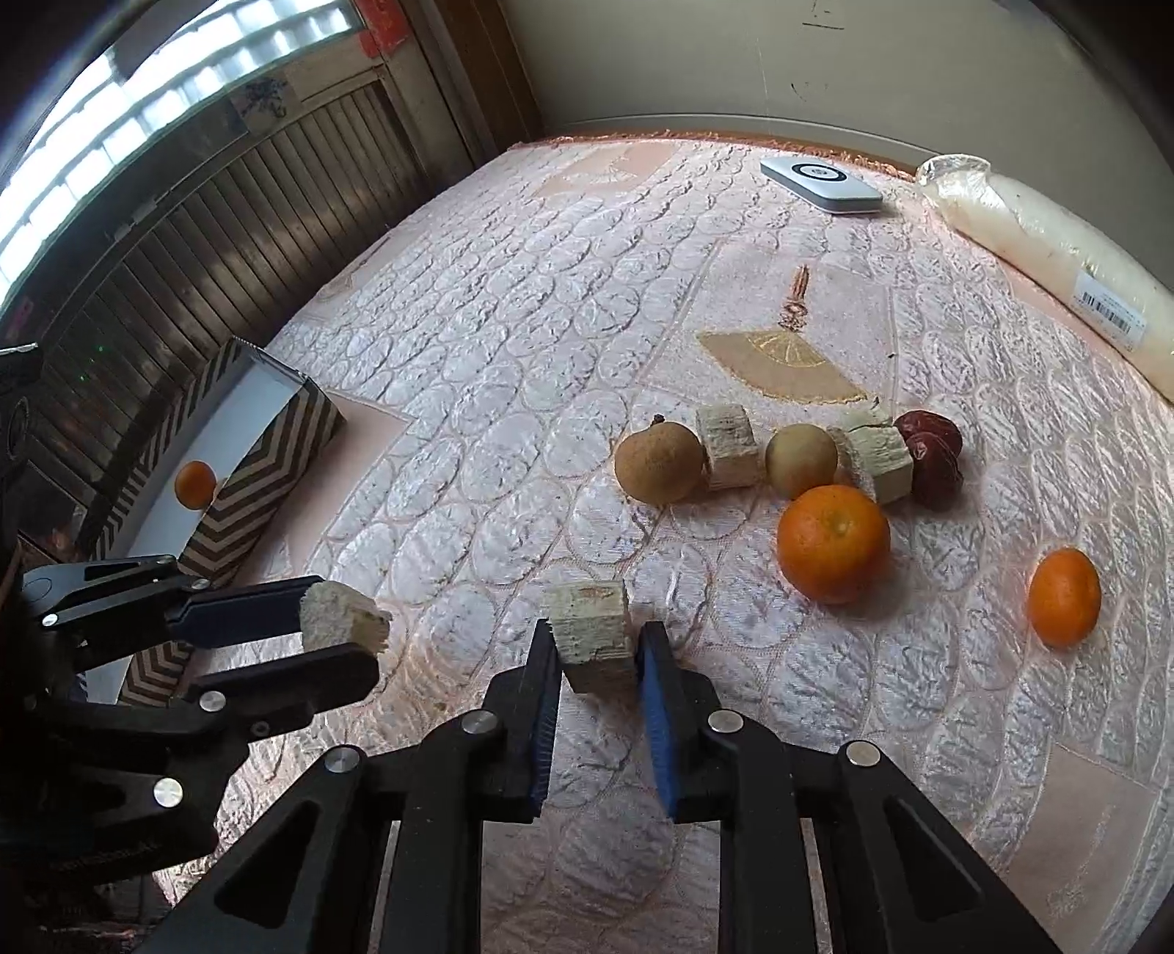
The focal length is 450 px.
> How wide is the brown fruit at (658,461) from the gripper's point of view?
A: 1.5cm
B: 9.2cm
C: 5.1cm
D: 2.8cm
D
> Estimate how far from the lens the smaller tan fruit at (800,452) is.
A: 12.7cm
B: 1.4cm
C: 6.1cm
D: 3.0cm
A
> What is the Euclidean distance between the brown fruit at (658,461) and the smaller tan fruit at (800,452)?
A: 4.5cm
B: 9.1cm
A
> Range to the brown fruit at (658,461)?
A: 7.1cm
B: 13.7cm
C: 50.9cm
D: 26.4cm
B
